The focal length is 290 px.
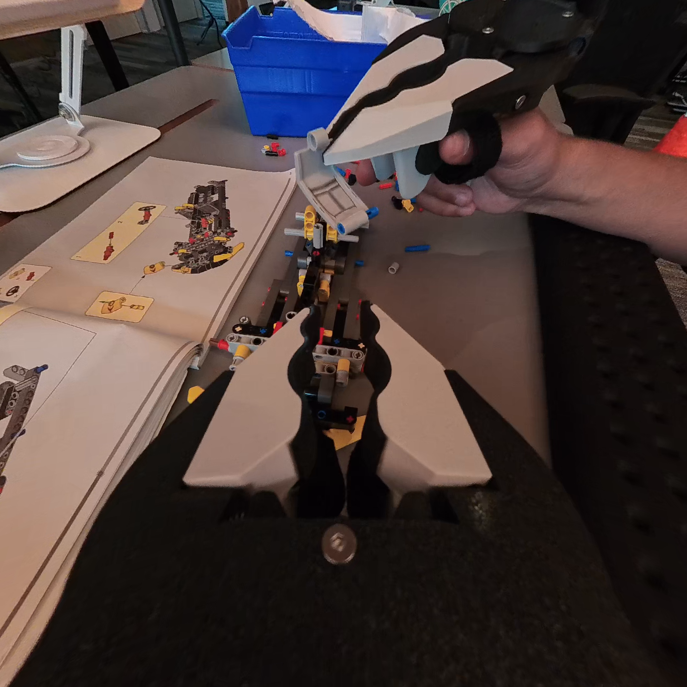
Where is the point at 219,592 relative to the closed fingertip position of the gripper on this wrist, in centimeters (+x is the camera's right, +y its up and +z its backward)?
(-1.9, -5.2, 10.9)

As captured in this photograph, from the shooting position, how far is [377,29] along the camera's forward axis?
1.080 feet

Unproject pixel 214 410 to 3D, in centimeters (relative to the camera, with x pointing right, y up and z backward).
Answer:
(-3.6, -1.9, -8.1)

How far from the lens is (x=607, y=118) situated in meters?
0.742

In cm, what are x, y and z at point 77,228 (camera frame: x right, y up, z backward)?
(-25.7, 11.1, -27.8)

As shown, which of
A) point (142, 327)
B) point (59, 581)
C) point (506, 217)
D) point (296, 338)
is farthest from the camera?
point (506, 217)

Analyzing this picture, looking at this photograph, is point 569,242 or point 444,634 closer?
point 444,634

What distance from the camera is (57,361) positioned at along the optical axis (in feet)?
0.591

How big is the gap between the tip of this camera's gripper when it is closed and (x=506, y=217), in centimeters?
28.2

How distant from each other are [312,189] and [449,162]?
0.081 meters

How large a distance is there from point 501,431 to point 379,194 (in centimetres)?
33.2

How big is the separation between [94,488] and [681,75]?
18.202 feet

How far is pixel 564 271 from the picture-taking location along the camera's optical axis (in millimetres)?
246

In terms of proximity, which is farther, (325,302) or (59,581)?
(325,302)

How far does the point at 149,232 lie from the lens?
278 millimetres

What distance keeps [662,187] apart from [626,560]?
0.285 m

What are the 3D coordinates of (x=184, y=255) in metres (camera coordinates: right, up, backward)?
(-0.143, 0.080, -0.260)

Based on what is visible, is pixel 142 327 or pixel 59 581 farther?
pixel 142 327

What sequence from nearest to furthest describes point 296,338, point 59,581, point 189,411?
point 189,411, point 296,338, point 59,581

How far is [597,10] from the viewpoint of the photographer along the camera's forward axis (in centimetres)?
15.9

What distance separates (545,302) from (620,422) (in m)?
0.106

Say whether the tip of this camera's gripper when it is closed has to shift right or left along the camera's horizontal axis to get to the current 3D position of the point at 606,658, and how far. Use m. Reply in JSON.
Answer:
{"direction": "right", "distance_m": 0.035}

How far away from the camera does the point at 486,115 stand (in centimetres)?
15.1

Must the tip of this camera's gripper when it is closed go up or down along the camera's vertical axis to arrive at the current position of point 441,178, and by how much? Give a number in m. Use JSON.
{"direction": "up", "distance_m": 0.090}

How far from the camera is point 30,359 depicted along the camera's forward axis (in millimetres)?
178

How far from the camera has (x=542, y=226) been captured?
293 millimetres

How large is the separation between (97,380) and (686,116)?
7.918ft
